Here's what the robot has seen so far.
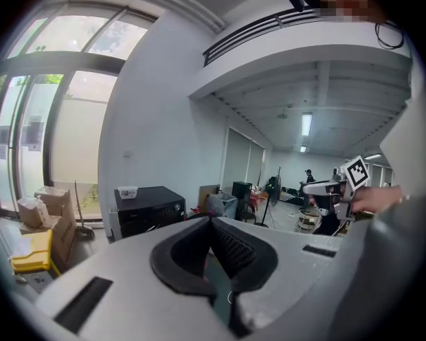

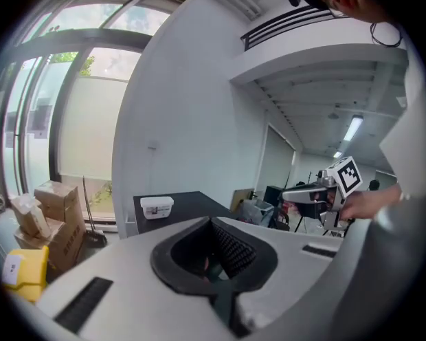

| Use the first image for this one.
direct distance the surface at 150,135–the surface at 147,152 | 0.25 m |
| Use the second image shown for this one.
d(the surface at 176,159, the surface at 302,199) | 1.12 m |
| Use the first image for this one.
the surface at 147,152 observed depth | 1.34 m |
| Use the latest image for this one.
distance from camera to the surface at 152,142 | 0.93 m |
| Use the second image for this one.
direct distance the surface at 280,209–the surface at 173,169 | 2.44 m |
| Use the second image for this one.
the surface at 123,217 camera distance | 0.87 m |
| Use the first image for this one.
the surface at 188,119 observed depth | 1.74 m |
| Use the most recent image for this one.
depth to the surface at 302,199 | 0.19 m |
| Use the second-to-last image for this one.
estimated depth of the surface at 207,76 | 1.25 m |
